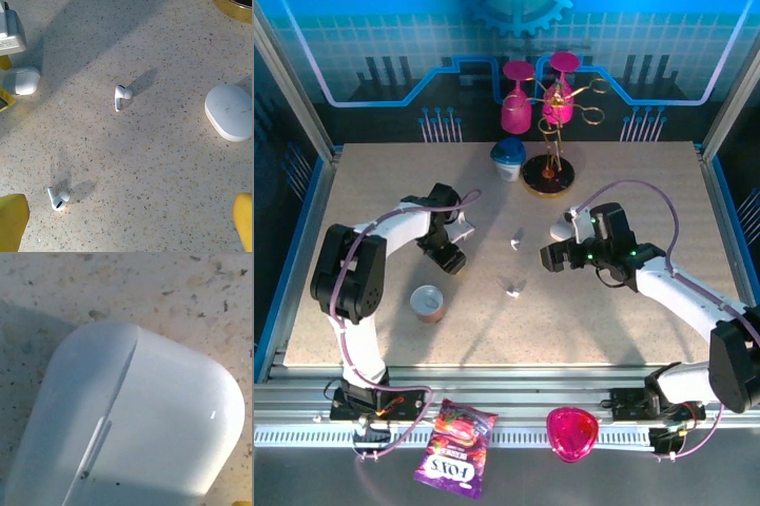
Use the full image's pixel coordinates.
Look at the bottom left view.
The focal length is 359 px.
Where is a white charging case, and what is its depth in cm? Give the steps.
Location: (125, 444)
Opposite edges: (32, 410), (210, 486)
Apparent size = √((210 - 32)² + (486 - 410)²) = 194 px
Actual size ≈ 4.2 cm
Distance = focal length × actual size / apparent size = 359 × 4.2 / 194 = 7.8 cm
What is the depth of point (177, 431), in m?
0.073
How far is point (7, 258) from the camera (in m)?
0.082
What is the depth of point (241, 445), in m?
0.094
